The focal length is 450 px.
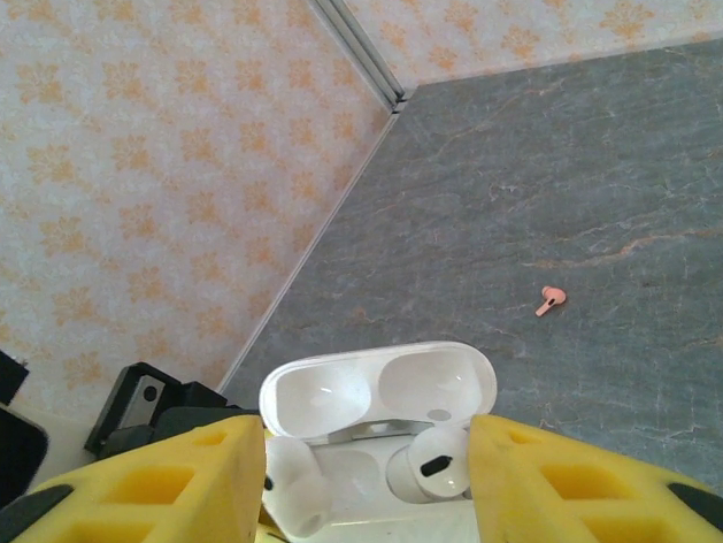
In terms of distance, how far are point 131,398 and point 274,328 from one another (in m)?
0.52

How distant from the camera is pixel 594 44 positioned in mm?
574

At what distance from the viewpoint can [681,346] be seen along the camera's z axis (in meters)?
0.35

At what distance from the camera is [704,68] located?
18.54 inches

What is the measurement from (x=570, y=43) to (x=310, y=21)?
0.42 m

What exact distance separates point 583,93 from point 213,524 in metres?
0.63

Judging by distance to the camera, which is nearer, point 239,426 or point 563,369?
point 239,426

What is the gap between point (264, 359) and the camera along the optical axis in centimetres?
65.9

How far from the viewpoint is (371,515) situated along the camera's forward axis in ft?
0.34

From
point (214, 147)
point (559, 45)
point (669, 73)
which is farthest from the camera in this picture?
point (214, 147)

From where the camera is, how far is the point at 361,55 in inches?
31.86

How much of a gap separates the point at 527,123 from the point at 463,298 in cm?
26.4

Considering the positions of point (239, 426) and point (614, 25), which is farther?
point (614, 25)

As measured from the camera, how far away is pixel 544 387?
398 mm

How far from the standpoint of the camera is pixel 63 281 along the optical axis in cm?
59.9

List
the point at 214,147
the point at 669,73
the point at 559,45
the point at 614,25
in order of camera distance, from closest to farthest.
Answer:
the point at 669,73
the point at 614,25
the point at 559,45
the point at 214,147

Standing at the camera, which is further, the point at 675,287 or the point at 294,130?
the point at 294,130

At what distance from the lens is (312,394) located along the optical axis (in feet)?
0.39

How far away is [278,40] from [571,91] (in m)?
0.46

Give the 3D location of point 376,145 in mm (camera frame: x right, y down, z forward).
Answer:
(27, -231, 820)

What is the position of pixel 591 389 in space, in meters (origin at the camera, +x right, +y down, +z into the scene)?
(0.192, 0.099, 0.373)

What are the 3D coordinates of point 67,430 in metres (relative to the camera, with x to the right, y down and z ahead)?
(-0.103, 0.056, 0.157)

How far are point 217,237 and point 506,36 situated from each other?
532 millimetres
